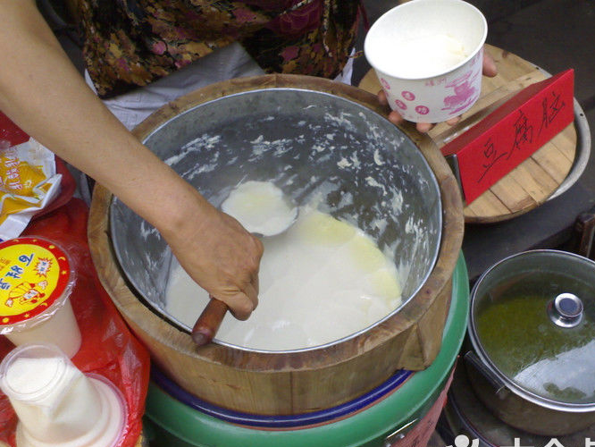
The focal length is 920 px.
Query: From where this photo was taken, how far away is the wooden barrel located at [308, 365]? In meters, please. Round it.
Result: Approximately 0.97 meters.
